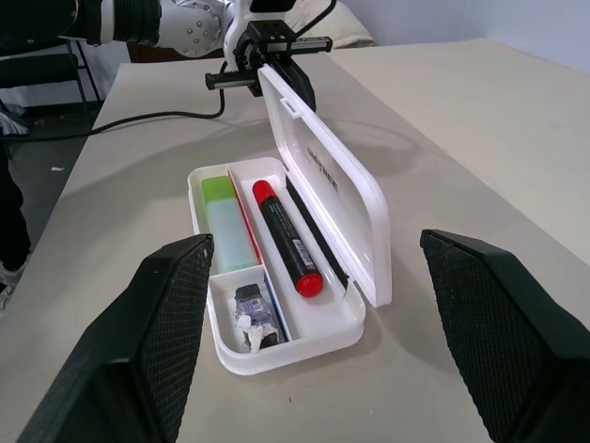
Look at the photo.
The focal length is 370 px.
Which is the far one, the open case located at (275, 247) or the surface at (295, 361)? The open case located at (275, 247)
Tell me the distance from the camera to the surface at (570, 272). No need to be exact. 26cm
how far away is the surface at (482, 329) from the camera in this shot
No need to be exact. 7cm
